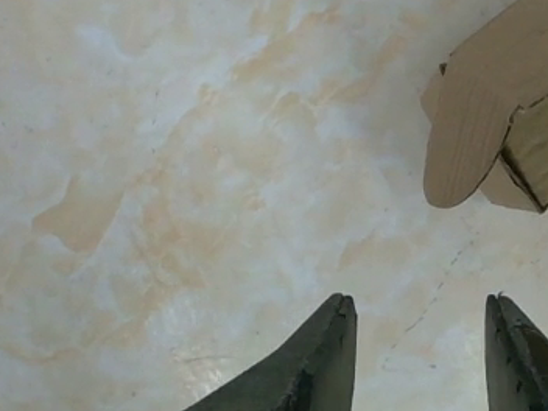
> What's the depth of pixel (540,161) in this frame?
Approximately 0.165 m.
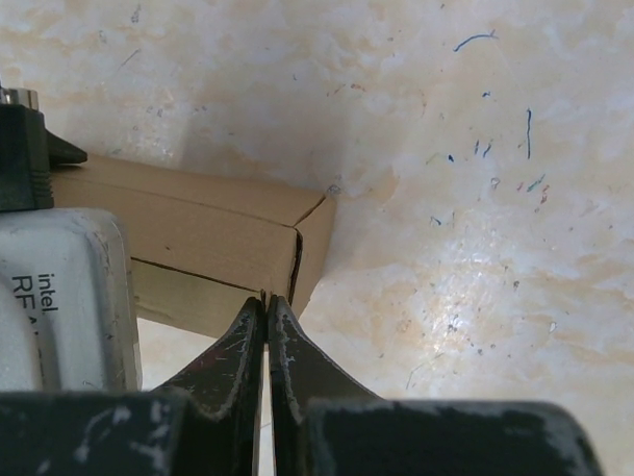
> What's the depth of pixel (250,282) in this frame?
Approximately 0.153 m.
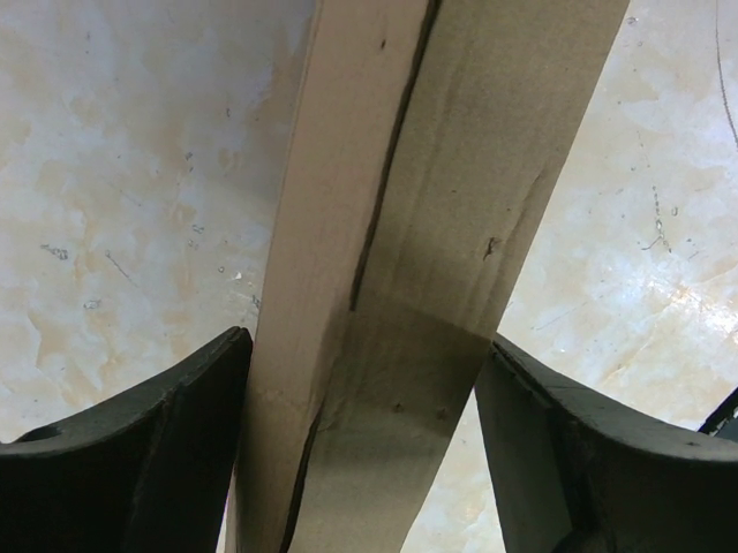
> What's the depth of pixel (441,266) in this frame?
Approximately 0.098 m.
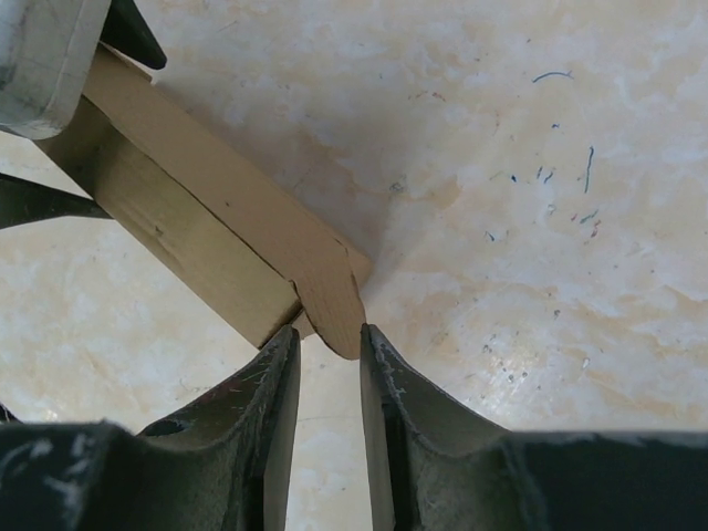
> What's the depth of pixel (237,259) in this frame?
Approximately 0.189 m.
